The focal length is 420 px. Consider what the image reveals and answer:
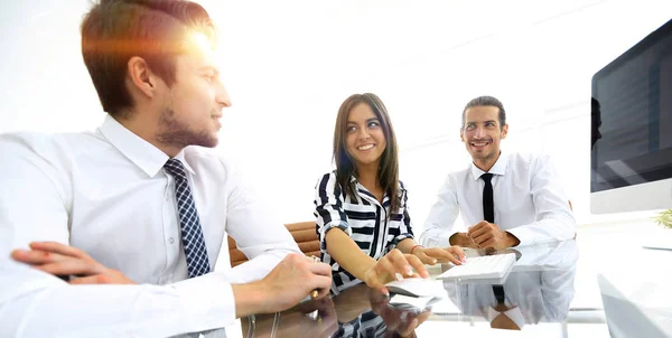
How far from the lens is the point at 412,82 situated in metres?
5.95

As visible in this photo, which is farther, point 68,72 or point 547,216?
point 68,72

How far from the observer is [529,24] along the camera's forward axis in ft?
16.7

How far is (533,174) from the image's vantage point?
254 cm

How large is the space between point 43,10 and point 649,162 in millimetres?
4267

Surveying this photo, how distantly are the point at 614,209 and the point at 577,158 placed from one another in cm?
409

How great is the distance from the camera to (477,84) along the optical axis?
537cm

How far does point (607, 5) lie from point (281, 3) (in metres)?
3.75

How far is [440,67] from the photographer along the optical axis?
19.0ft

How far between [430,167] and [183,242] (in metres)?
5.22

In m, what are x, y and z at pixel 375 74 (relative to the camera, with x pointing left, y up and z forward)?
(-0.57, 1.37, 6.07)

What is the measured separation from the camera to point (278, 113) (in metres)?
5.99

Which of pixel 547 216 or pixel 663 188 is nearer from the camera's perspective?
pixel 663 188

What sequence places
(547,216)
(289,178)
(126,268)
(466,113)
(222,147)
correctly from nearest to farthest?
(126,268), (547,216), (466,113), (222,147), (289,178)

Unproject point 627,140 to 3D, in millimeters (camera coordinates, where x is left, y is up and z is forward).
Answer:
(-1039, 102, 1497)

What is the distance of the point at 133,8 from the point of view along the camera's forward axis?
109 cm

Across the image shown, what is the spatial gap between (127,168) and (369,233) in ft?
3.44

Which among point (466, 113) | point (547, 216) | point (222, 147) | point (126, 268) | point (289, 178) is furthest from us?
point (289, 178)

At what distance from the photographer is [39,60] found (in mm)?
3467

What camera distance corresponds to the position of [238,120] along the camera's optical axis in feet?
17.7

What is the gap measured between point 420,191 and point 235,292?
5320mm

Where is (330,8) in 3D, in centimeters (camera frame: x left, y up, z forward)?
(6, 191, 498)
